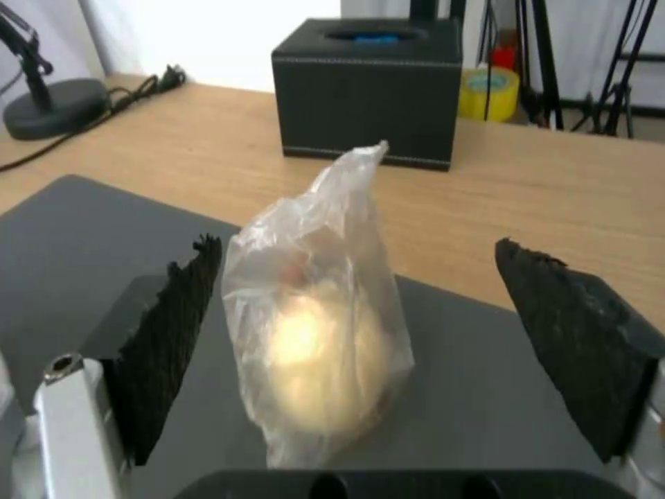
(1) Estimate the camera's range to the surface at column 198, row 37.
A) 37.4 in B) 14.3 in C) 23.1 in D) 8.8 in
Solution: C
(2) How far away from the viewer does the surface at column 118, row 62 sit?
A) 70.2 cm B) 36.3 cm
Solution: A
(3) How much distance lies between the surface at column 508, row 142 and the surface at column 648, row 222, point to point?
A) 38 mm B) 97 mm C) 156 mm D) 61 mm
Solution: C
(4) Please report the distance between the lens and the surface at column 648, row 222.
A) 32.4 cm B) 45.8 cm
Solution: A
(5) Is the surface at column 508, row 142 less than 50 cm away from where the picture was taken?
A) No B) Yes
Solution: B
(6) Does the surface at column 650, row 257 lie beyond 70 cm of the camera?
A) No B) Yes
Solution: A
